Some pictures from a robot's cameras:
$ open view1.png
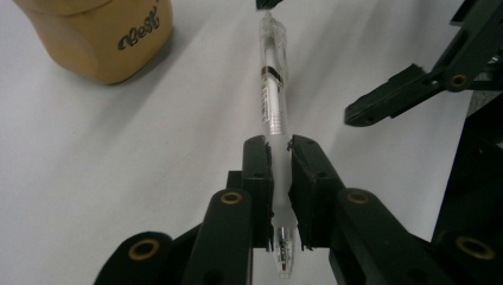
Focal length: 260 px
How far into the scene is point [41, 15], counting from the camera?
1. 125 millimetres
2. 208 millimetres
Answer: 1
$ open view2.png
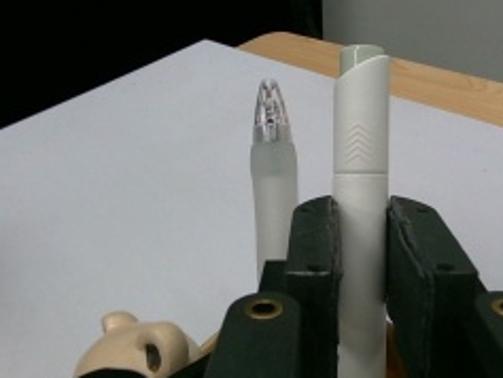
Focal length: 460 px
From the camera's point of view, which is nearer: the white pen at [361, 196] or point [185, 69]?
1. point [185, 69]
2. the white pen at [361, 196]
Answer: 2
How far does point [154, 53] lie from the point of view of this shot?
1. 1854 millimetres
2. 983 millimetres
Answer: 2
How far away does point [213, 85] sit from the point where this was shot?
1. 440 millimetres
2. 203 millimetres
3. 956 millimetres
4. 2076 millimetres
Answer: 1
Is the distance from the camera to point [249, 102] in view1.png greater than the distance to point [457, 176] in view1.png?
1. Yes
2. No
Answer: 2
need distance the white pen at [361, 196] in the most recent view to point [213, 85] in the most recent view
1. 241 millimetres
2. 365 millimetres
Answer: 2
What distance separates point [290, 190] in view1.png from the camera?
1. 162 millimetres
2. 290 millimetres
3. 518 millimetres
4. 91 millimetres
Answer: 4
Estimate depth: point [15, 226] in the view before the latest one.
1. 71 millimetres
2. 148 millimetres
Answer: 2
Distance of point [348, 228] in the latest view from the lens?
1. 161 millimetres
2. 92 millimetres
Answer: 2
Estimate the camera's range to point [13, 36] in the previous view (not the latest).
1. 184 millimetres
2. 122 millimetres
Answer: 1
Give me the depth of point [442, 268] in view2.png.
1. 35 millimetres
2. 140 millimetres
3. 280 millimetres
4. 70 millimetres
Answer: 4
